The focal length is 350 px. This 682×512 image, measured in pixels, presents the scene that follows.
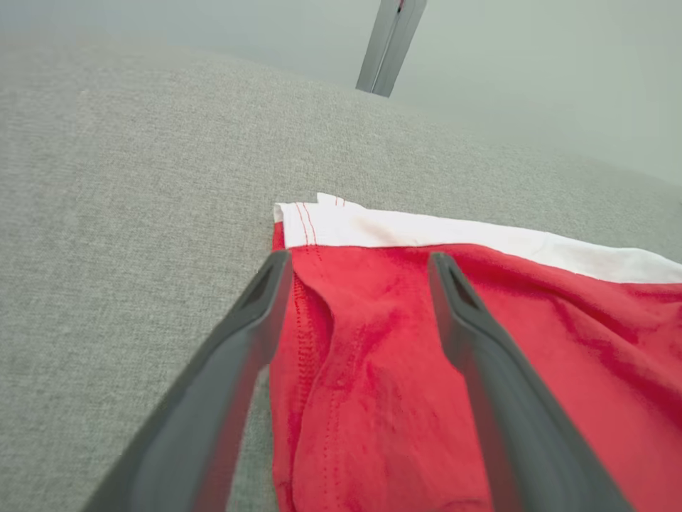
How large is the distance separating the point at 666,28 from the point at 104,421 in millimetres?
953

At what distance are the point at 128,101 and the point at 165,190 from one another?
0.325 ft

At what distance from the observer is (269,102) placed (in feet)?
0.949

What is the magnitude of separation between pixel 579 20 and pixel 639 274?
0.609 meters

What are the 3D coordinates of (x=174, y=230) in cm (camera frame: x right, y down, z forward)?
(-8.7, -1.3, 18.3)

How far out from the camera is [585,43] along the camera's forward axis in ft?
1.978

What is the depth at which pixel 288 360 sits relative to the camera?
5.63 inches

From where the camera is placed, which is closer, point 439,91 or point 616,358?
point 616,358

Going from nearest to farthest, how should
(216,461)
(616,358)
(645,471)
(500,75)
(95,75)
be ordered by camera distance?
(216,461) < (645,471) < (616,358) < (95,75) < (500,75)

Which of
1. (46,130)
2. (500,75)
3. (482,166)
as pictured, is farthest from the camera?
(500,75)

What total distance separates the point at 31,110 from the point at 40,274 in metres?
0.137

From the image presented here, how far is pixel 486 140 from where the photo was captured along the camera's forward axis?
1.204 ft

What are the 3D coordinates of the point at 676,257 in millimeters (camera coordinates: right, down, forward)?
(318, 2, 311)

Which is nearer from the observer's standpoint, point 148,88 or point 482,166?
point 148,88

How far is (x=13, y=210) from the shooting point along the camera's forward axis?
167 mm

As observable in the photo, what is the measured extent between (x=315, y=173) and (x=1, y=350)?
184mm

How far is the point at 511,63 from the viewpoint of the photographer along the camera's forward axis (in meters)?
0.632

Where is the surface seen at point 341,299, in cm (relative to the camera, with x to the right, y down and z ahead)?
(0.0, 2.0, 16.1)

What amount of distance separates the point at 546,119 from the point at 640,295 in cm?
65.0

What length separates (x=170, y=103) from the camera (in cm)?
25.2

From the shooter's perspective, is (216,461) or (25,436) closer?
(216,461)

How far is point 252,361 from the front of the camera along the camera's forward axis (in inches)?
3.02

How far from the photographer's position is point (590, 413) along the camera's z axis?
0.169 metres
